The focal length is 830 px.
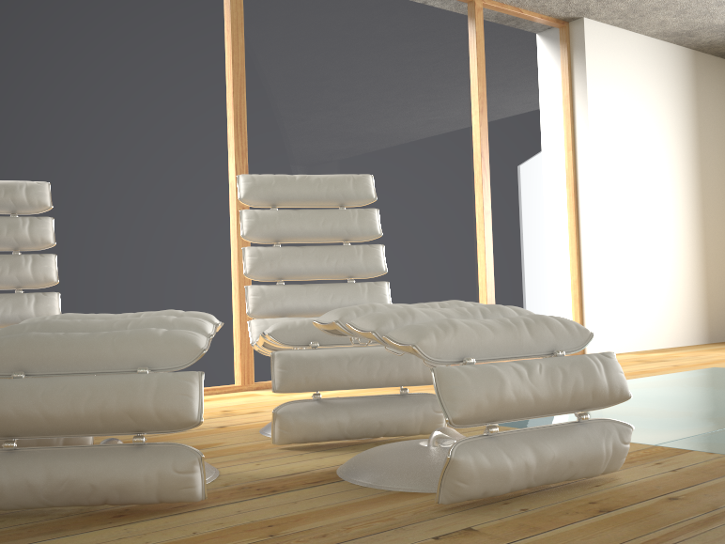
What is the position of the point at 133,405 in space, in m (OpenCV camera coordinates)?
(-0.49, 0.29, 1.77)

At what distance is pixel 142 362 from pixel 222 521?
1.39 ft

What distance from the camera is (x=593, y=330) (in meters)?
6.05

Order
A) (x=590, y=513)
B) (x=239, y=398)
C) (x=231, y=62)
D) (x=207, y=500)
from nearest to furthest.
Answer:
(x=590, y=513) → (x=207, y=500) → (x=239, y=398) → (x=231, y=62)

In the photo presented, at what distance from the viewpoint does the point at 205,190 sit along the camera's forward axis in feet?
13.8

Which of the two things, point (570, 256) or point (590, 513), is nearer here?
point (590, 513)

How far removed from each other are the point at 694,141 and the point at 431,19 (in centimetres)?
290

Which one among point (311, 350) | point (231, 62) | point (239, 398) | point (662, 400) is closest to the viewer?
point (311, 350)

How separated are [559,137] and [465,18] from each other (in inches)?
46.2

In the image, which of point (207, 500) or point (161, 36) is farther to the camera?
point (161, 36)

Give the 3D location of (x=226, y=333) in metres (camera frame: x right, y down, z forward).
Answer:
(-0.70, 0.31, 4.26)

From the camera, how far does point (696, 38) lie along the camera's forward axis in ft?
22.2

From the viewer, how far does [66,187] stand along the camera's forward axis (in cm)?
376

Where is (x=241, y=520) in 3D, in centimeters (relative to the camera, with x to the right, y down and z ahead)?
(-25, 51, 171)

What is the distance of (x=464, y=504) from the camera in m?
1.81

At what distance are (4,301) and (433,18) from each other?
3.39 m

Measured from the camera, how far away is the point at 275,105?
4.52 m

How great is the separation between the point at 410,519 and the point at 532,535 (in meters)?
0.26

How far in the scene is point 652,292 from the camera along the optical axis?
648 centimetres

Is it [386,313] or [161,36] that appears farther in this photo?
[161,36]

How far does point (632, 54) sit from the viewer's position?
6474mm

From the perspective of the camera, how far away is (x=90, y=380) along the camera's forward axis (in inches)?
71.0

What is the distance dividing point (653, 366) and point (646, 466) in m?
3.00
